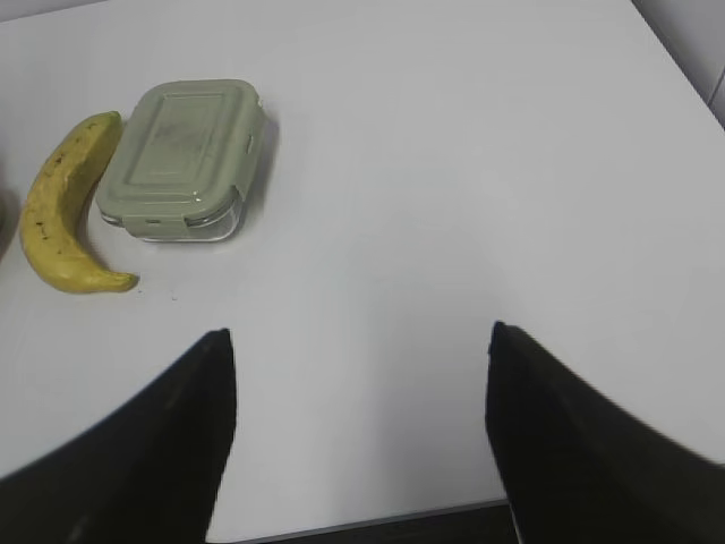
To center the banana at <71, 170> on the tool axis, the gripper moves 9.0 inches to the left and 2.2 inches down.
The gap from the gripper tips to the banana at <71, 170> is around 16.6 inches.
